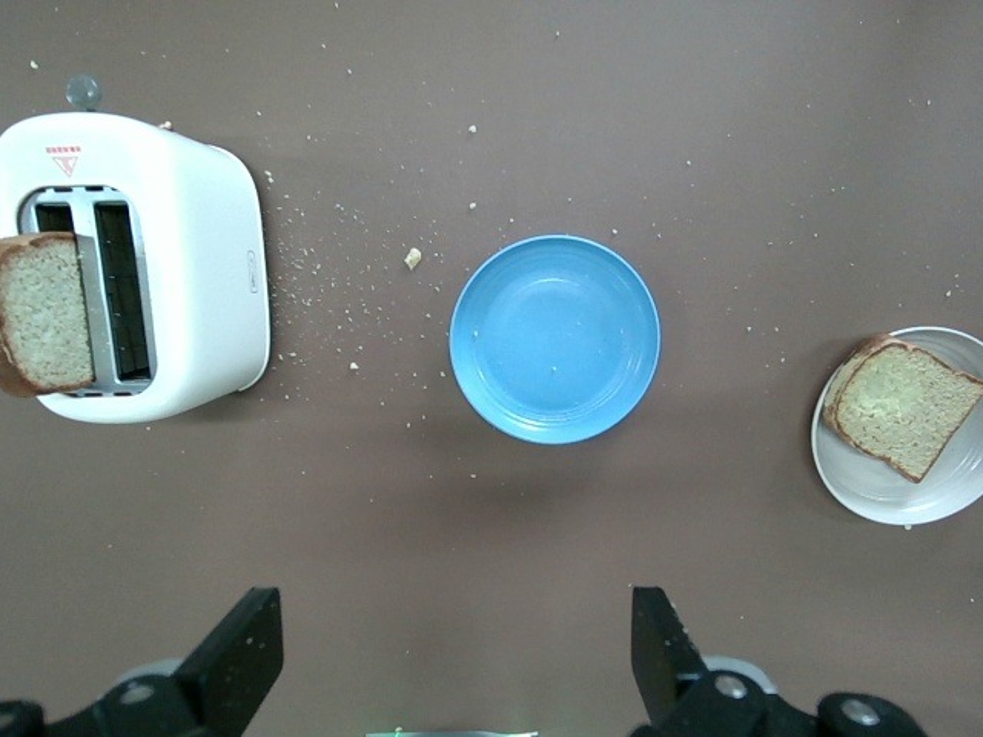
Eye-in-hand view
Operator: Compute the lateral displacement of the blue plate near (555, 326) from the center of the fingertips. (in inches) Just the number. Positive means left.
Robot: -2.6
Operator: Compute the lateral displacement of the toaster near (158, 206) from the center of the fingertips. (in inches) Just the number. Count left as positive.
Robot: 9.0
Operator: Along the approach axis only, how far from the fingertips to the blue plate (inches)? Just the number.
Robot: 16.5
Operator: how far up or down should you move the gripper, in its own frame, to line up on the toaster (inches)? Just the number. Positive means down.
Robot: -6.2
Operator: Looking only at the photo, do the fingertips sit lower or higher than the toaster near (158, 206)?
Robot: lower
